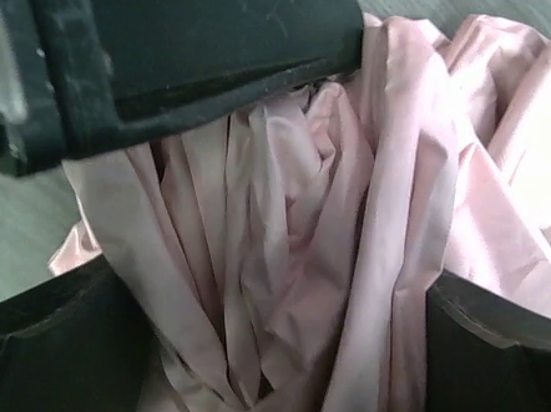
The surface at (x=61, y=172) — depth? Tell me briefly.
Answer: The surface at (x=61, y=172) has a depth from the camera of 146 mm.
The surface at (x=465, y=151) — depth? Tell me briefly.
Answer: The surface at (x=465, y=151) has a depth from the camera of 120 mm.
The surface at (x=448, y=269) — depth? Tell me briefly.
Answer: The surface at (x=448, y=269) has a depth from the camera of 120 mm.
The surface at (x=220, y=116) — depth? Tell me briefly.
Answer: The surface at (x=220, y=116) has a depth from the camera of 69 mm.
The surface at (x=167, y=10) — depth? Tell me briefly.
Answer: The surface at (x=167, y=10) has a depth from the camera of 65 mm.
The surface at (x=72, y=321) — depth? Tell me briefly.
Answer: The surface at (x=72, y=321) has a depth from the camera of 84 mm.
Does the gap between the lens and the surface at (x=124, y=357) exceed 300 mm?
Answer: nope
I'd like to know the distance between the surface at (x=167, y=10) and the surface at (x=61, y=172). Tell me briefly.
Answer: Straight-line distance, the surface at (x=167, y=10) to the surface at (x=61, y=172): 96 mm.
